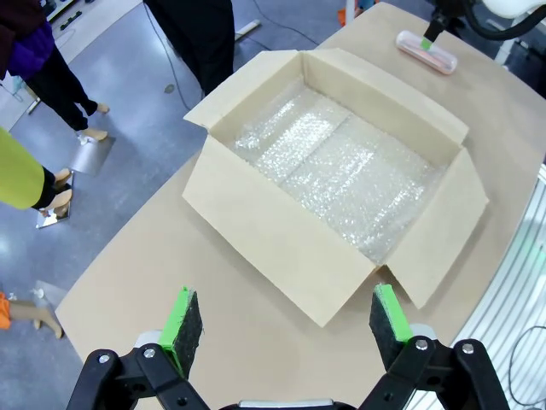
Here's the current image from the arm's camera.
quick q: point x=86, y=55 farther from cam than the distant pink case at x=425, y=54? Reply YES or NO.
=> YES
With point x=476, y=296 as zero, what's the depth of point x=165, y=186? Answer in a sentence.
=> The gap is 15.5 cm.
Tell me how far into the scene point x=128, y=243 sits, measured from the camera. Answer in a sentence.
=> Its depth is about 56.2 cm.
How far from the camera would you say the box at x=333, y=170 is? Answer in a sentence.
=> I'd estimate 55.0 cm.
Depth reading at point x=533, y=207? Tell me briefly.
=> Looks like 60.2 cm.
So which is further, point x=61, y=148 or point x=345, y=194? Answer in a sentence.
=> Point x=61, y=148 is farther.
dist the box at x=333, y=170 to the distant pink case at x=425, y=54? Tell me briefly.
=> Looks like 40.8 cm.
